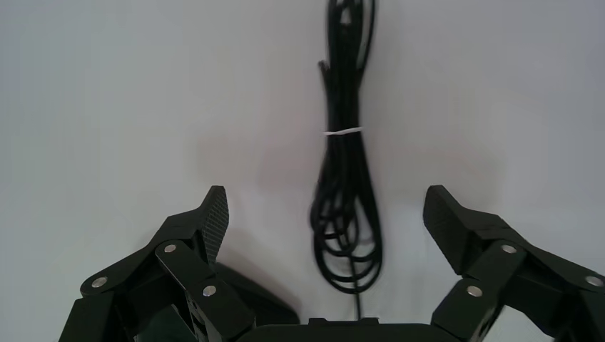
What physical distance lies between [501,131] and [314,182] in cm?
9.7

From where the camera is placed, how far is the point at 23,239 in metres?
0.239

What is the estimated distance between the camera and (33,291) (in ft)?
0.808

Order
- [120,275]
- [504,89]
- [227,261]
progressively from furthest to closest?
[227,261]
[504,89]
[120,275]

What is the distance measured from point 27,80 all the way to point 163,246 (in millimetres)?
198

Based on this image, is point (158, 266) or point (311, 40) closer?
point (158, 266)

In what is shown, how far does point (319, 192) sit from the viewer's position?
17.1 centimetres

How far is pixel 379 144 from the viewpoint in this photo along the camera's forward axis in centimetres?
16.3

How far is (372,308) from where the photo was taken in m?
0.181

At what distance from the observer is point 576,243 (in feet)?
0.489

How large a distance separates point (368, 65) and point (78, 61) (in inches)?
7.25

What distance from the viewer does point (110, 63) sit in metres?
0.193

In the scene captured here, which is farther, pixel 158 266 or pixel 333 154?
pixel 333 154

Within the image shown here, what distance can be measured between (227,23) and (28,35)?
0.474 ft

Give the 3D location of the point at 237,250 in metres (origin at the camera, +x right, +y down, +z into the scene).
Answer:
(-0.042, 0.048, 0.195)

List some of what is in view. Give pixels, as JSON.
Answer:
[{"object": "thin white tie", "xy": [342, 132]}, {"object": "bundled black cable", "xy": [343, 164]}]

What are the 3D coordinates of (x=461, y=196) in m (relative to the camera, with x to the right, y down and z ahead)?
(0.081, 0.011, 0.158)

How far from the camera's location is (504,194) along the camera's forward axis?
6.03 inches
